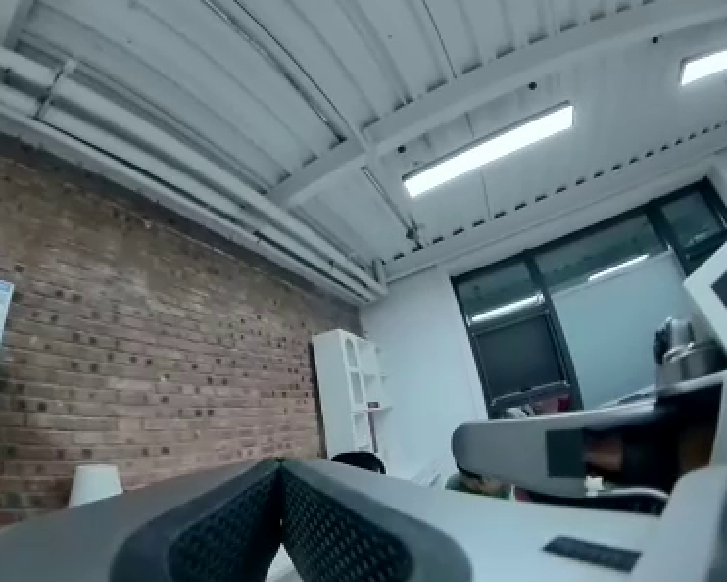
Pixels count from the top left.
Less than 7 ft between the lens and point column 543, row 257? (Y/N) Answer: N
Please determine how far apart point column 16, row 453 and point column 48, row 134 are. Reply in plain English. Answer: Just about 4.5 ft.
What's the as-the-crow-flies distance from point column 179, row 183 to point column 387, row 247? Reply in plain English. Answer: They're about 8.0 ft apart.
How far away from the viewer does point column 16, row 453 sit? Reply in plain English. Answer: Depth: 1.5 ft.
Compare point column 48, row 134 with point column 412, row 400: which one is closer to the camera? Reply in plain English. Answer: Pretty sure it's point column 48, row 134.
What distance is point column 375, row 341 from the camera at? Reply in plain English. Answer: About 11.4 ft from the camera.
Camera-wise, point column 387, row 247 or point column 179, row 183, which is closer? Reply in plain English. Answer: Looks like point column 179, row 183.
